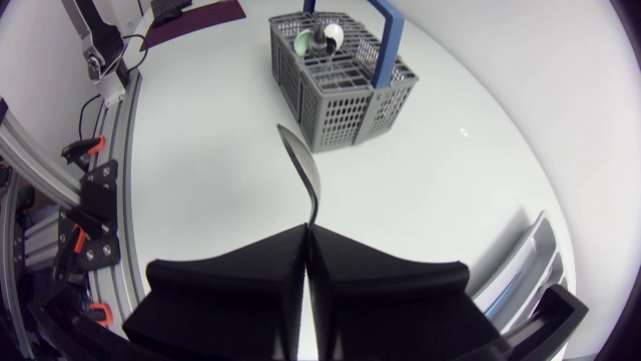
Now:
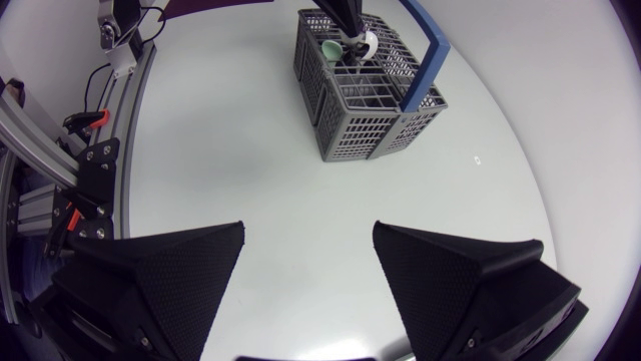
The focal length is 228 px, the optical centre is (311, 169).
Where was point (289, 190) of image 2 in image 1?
[283, 183]
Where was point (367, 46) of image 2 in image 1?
[332, 37]
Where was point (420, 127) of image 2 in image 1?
[398, 105]
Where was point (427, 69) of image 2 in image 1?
[387, 44]
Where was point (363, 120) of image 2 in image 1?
[339, 103]
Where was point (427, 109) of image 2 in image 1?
[399, 84]
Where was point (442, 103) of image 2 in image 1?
[413, 77]
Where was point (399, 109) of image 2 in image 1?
[371, 87]
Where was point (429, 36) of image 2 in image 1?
[383, 13]
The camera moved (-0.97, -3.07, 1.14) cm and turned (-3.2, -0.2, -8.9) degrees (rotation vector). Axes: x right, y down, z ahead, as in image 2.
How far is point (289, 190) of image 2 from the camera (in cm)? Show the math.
Match in image 1: (283, 183)
Lens distortion: small
With the camera's turn undone = (283, 183) rotated by (3.2, 0.2, 8.9) degrees = (283, 166)
Parallax in y = 166 - 190 = -24 px
Pixels from centre = 166 - 169 = -3 px
Depth = (focal length * move down - pixels from centre * move ahead) / parallax = (228 * (-3.07) - (-3) * 1.14) / (-24) = (-699.96 - (-3.42)) / (-24) = -696.54 / (-24) = 29.0 cm
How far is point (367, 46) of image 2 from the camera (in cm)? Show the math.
Match in image 1: (332, 37)
Lens distortion: too large to triangulate
Depth ~ 22.0 cm
